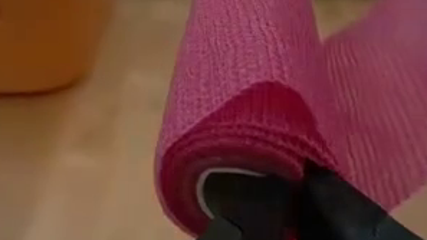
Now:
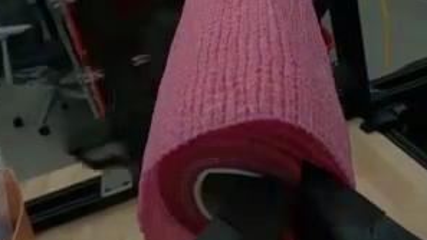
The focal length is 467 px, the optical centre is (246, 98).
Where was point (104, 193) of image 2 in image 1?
out of view
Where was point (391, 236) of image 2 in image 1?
on the gripper
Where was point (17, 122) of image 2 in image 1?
out of view
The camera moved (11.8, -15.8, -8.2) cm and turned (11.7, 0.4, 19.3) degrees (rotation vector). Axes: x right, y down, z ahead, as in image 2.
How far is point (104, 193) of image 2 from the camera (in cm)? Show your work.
In image 1: out of view, so can't triangulate
Depth by eye ≈ 73.4 cm
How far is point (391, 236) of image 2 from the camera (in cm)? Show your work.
In image 1: it moves with the camera, so can't triangulate
Depth by eye ≈ 6.8 cm
